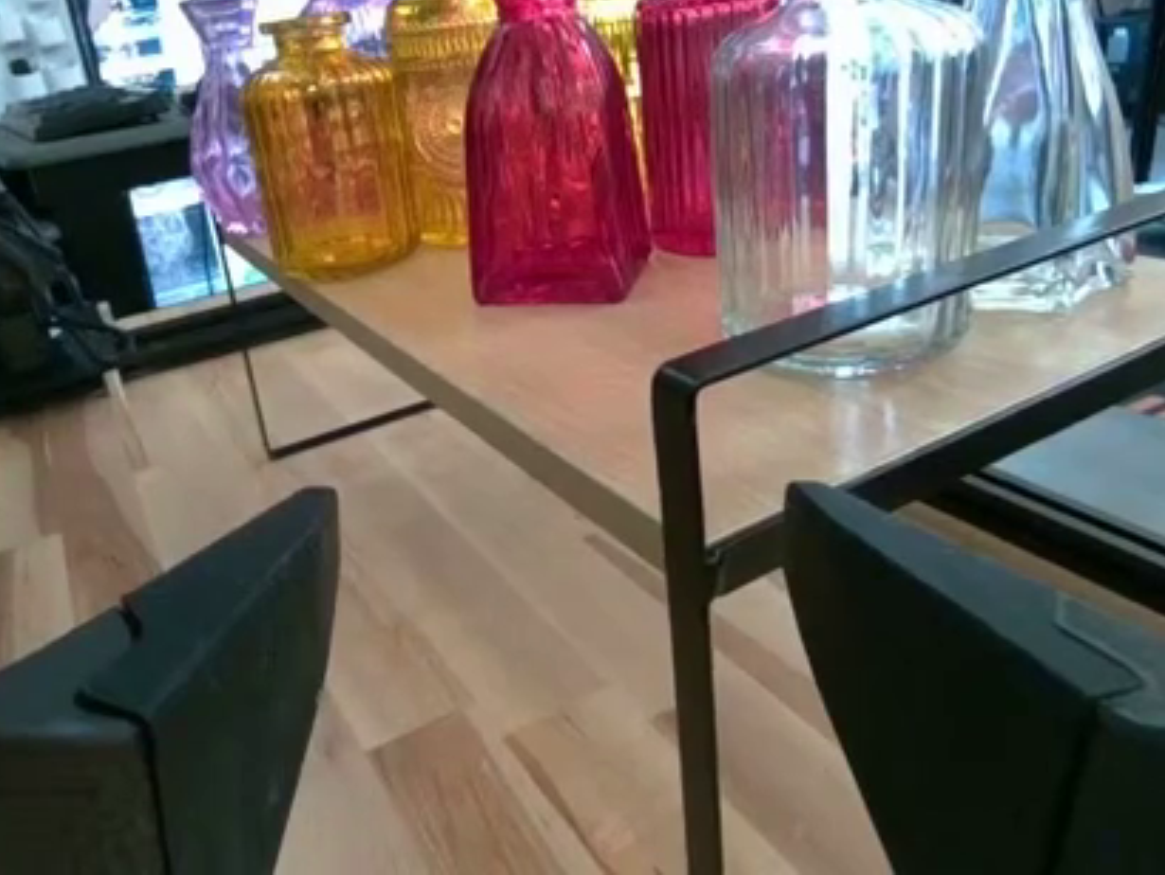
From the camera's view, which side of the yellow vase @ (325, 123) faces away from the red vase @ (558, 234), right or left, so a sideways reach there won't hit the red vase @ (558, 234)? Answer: left
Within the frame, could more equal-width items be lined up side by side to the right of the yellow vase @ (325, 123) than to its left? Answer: yes
